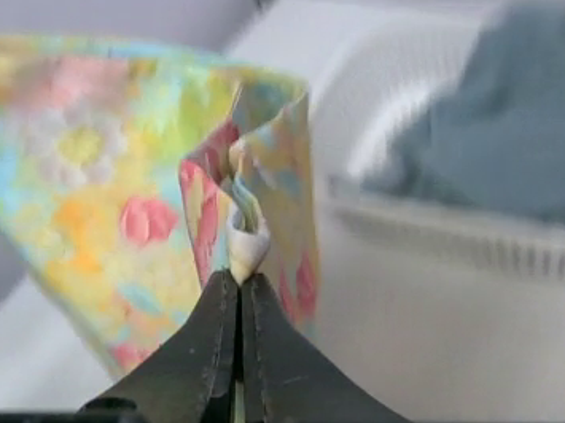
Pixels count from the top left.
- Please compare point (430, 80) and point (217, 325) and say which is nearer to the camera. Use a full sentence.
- Looking at point (430, 80) and point (217, 325), what sits nearer the lens is point (217, 325).
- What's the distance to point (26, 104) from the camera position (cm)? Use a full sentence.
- The picture puts point (26, 104) at a depth of 27.7 centimeters.
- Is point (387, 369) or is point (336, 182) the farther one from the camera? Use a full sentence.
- Of point (387, 369) and point (336, 182), the camera is farther from point (336, 182).
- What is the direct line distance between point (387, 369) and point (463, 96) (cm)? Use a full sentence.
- The distance separating point (387, 369) and point (463, 96) is roughly 27.2 centimeters.
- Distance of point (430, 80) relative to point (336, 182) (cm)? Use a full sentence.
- Measured in 3D, the distance from point (336, 182) to point (430, 80) is 14.4 centimeters.
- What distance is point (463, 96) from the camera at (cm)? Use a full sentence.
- Point (463, 96) is at a depth of 62.4 centimeters.
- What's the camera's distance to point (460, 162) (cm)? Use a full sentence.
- The depth of point (460, 162) is 59.5 centimeters.
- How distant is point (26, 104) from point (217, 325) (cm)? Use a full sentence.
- distance from point (217, 325) to point (26, 104) is roughly 20.7 centimeters
